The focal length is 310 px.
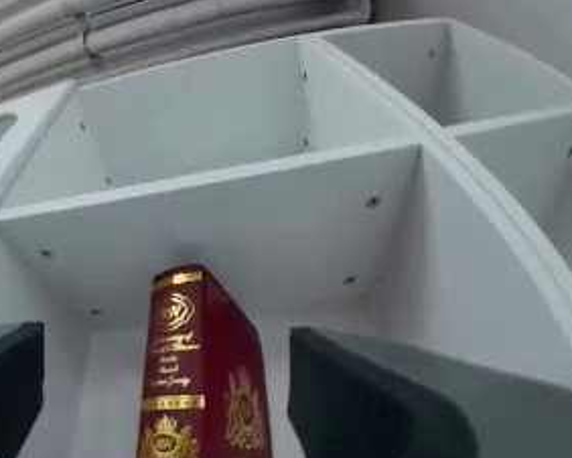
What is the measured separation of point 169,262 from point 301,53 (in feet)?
1.268

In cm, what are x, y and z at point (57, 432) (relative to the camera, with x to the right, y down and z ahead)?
(-22.2, 24.3, 24.9)

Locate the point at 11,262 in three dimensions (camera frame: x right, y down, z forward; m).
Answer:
(-0.254, 0.044, 0.214)

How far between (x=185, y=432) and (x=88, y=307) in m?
0.233

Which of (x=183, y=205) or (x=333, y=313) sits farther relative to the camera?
(x=333, y=313)

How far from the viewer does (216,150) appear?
0.535m

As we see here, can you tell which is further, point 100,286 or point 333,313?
point 333,313

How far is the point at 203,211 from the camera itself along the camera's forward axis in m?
0.248

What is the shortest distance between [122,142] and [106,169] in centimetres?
6.6

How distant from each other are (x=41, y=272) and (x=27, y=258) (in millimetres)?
26

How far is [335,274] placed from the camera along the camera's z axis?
0.364 m

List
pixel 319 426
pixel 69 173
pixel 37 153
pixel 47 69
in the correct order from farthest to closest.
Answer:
pixel 47 69 > pixel 69 173 > pixel 37 153 > pixel 319 426

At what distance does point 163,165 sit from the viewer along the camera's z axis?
0.523m

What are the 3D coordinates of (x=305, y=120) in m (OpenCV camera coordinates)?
(0.041, -0.187, 0.540)

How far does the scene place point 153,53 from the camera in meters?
0.917

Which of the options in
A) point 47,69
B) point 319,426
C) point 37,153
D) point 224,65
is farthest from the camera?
point 47,69

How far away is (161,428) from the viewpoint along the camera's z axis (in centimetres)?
17.0

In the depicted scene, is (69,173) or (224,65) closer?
(69,173)

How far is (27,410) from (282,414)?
326 mm

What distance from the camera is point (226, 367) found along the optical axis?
0.779 feet

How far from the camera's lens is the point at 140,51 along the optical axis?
35.31 inches

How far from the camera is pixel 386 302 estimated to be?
379 mm

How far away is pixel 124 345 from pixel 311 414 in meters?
0.362
